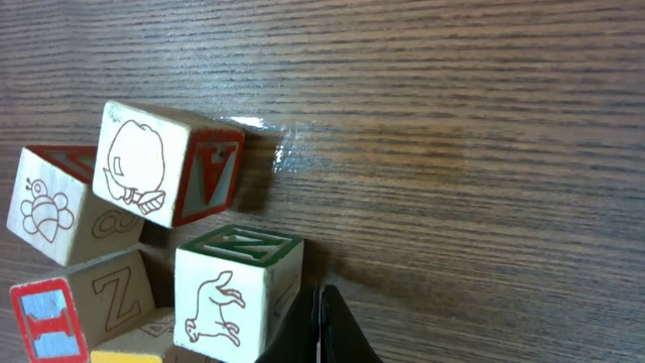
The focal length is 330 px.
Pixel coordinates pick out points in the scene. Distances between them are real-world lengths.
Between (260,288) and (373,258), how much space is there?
0.039 metres

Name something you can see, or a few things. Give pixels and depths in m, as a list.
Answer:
- green-topped cube (239, 293): 0.086 m

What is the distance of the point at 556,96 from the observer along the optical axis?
0.087 metres

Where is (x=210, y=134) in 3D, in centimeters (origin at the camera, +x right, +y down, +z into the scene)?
(-3.1, -1.3, 9.2)

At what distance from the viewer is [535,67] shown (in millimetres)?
87

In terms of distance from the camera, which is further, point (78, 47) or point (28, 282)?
point (78, 47)

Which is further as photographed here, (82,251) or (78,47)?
(78,47)

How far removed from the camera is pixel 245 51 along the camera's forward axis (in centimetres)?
11.0

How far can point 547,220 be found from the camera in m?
0.090

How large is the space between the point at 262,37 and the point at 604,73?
9.8 centimetres

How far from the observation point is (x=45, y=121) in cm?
14.0

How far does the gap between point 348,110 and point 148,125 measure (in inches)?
2.27

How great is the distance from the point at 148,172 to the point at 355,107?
6.3 cm

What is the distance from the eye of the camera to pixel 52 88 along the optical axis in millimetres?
137

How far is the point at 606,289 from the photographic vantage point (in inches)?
3.47

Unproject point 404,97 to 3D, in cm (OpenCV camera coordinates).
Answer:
(2.5, -2.5, 9.8)

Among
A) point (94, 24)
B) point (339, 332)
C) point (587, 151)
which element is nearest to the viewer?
point (339, 332)

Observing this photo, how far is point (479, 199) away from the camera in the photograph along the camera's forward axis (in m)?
0.095
